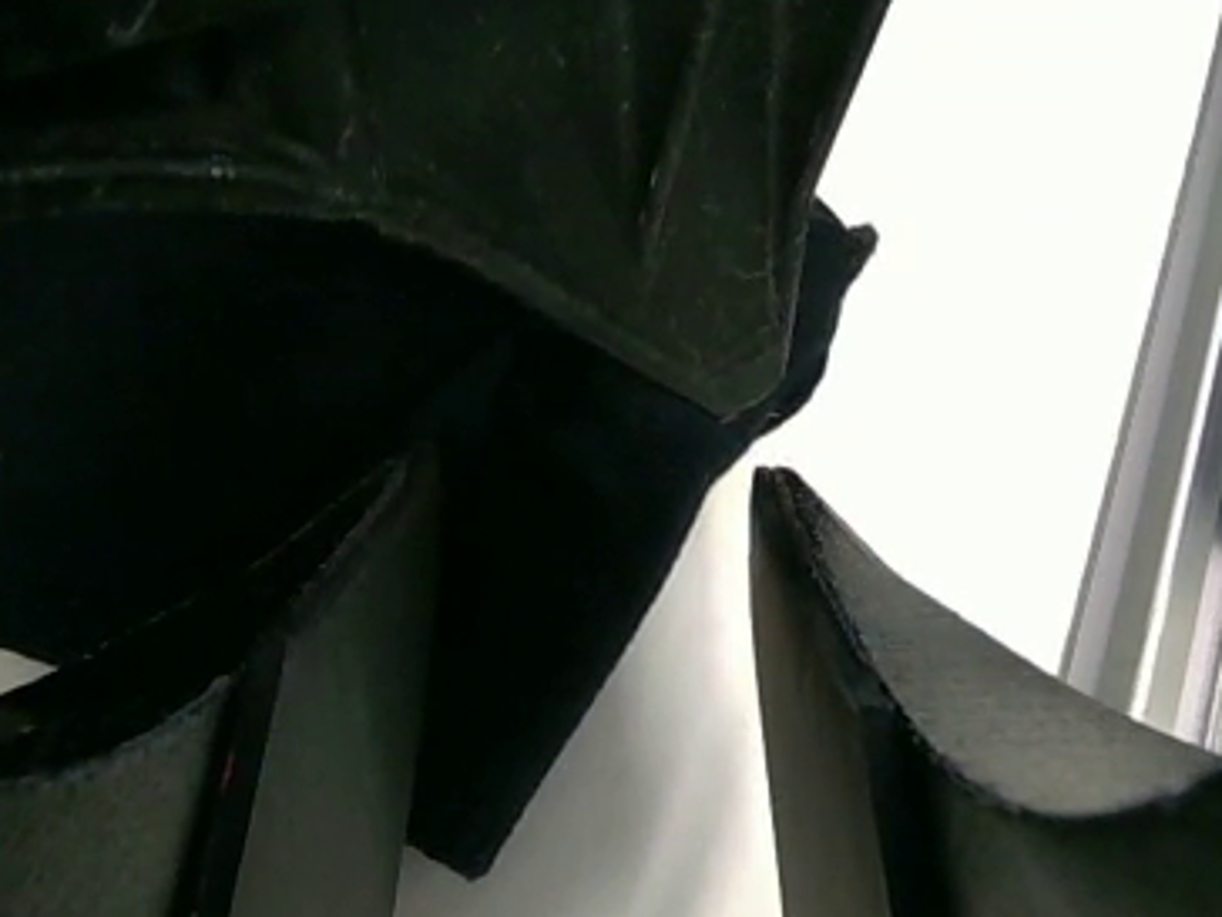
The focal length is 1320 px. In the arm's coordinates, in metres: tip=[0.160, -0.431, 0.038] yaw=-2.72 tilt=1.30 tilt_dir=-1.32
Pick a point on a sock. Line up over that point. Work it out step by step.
Sock: at (548, 629)
Spot straight below the gripper: (497, 531)
Gap right in the picture ≈ 0.008 m
Gap up in the picture ≈ -0.011 m
Picture right, in the arm's axes = (cos(yaw), sin(yaw)) = (cos(-2.72), sin(-2.72)) = (-0.912, -0.409)
Picture up, in the arm's axes = (-sin(yaw), cos(yaw)) = (0.409, -0.912)
Move = gap right · picture right + gap up · picture up = 0.008 · (-0.912, -0.409) + (-0.011) · (0.409, -0.912) = (-0.012, 0.007) m
New position = tip + move = (0.160, -0.431) + (-0.012, 0.007) = (0.148, -0.424) m
Length of the move = √((-0.012)² + 0.007²) = 0.014 m
Lined up before moving (within 0.02 m)? 0.014 < 0.02, so yes
